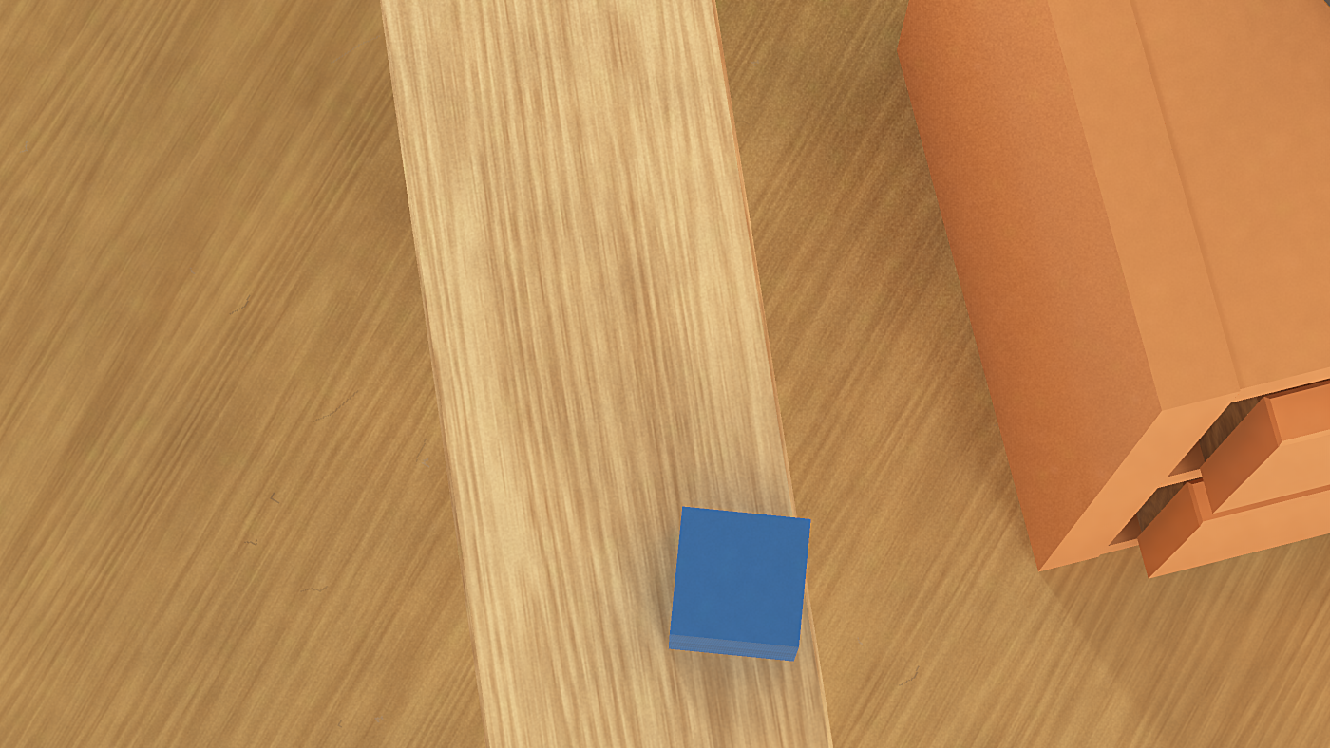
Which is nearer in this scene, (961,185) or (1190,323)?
(1190,323)

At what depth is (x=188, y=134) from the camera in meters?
1.15

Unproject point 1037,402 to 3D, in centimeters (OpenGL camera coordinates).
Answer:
(9.9, -0.8, -104.6)

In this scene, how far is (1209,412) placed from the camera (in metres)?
0.89

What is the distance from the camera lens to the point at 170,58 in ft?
3.78

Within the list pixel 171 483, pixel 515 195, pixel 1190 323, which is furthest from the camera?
pixel 171 483

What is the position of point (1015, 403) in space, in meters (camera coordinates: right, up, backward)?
(0.097, -0.008, -1.090)

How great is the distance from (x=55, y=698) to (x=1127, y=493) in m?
0.32

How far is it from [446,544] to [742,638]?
245mm

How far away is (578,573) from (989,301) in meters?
0.21

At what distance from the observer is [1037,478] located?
108.1cm

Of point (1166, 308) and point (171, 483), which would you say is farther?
point (171, 483)

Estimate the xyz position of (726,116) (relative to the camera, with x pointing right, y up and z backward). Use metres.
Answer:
(0.015, 0.062, -0.949)

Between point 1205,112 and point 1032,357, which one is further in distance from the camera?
point 1032,357

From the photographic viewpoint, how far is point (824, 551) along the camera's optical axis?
1128 mm

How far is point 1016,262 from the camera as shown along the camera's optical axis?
1.02 m

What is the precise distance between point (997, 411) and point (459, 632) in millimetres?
167

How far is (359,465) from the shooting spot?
113.1 centimetres

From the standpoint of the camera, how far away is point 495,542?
36.59 inches

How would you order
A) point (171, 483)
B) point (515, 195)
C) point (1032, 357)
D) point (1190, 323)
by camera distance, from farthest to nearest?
point (171, 483), point (1032, 357), point (515, 195), point (1190, 323)

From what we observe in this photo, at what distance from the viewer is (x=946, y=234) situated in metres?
1.15

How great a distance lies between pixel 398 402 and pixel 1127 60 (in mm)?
324

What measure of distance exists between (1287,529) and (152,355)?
12.93 inches
